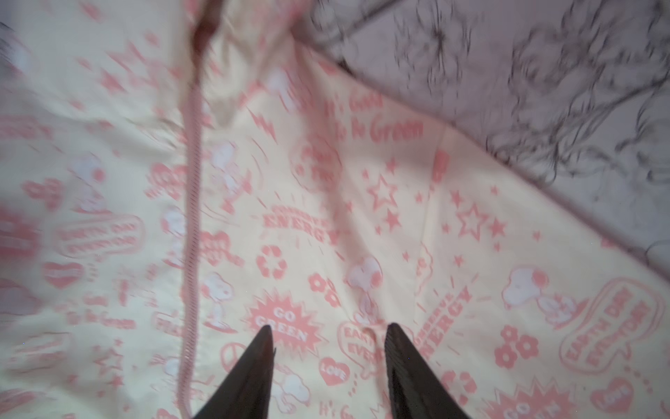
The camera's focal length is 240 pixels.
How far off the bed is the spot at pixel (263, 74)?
around 1.0 in
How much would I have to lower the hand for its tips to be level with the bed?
around 4.0 in
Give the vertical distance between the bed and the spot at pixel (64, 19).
around 3.3 in
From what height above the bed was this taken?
around 7.5 in
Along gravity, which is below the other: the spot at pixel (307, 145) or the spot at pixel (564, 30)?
the spot at pixel (564, 30)
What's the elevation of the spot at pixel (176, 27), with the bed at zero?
around 2.5 in
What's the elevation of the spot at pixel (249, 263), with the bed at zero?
around 0.0 in
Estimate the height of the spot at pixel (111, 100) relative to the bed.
around 2.4 in
